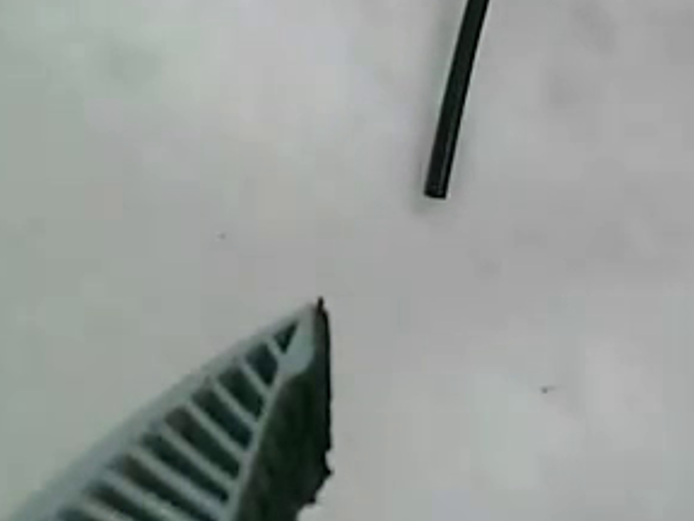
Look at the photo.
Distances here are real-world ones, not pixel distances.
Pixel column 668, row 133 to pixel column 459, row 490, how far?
62 mm

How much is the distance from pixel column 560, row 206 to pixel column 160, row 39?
72 mm

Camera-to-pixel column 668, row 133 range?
164 mm

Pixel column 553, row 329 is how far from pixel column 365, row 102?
46 mm

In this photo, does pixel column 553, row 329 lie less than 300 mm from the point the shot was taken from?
yes

